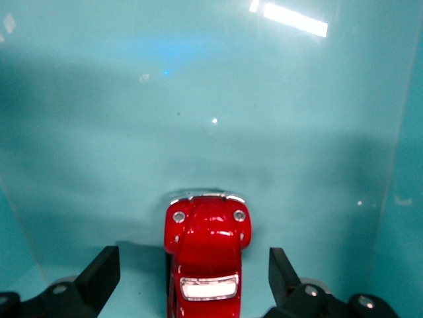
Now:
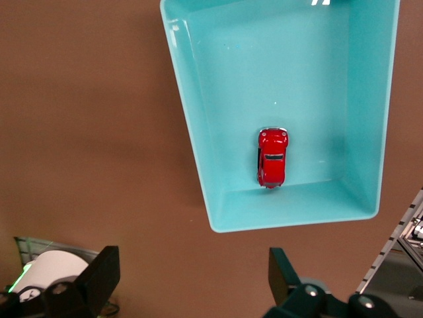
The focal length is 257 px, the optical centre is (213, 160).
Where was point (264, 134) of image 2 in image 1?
[178, 215]
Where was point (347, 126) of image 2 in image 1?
[398, 193]
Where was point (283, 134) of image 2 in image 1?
[239, 215]
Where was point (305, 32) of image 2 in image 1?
out of view
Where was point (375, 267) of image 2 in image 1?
out of view
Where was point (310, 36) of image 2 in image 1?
out of view
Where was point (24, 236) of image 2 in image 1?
out of view
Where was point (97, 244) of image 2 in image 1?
out of view
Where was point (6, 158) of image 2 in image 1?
out of view
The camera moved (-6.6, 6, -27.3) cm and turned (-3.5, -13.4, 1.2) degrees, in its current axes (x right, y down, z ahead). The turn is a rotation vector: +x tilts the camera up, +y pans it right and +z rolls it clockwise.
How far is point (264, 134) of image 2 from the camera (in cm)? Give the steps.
In image 1: (178, 215)
Lens distortion: small
With the camera's turn undone = (178, 215) rotated by (3.5, 13.4, -1.2) degrees = (239, 199)
Shift in y = 199 − 134 = 65 px
Pixels from centre = 199 − 160 = 39 px
Depth = (focal length × move down − pixels from centre × move ahead) ÷ shift = (257 × 6 − 39 × (-27.3)) ÷ 65 = (1542 − (-1064.7)) ÷ 65 = 2606.7 ÷ 65 = 40.1 cm
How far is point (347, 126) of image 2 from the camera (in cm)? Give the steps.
In image 1: (398, 193)
Lens distortion: small
With the camera's turn undone = (398, 193) rotated by (3.5, 13.4, -1.2) degrees = (509, 178)
Shift in x = 509 − 347 = 162 px
Pixels from centre = 509 − 213 = 296 px
Depth = (focal length × move right − pixels from centre × move ahead) ÷ shift = (257 × (-6.6) − 296 × (-27.3)) ÷ 162 = (-1696.2 − (-8080.8)) ÷ 162 = 6384.6 ÷ 162 = 39.4 cm
